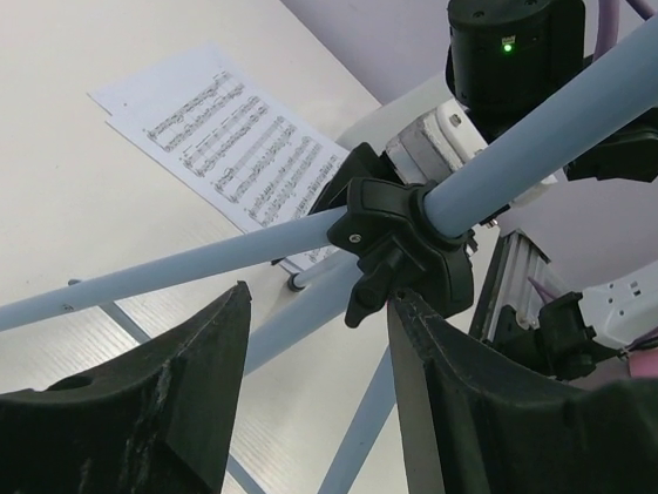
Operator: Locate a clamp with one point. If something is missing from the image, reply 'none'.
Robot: column 399, row 241
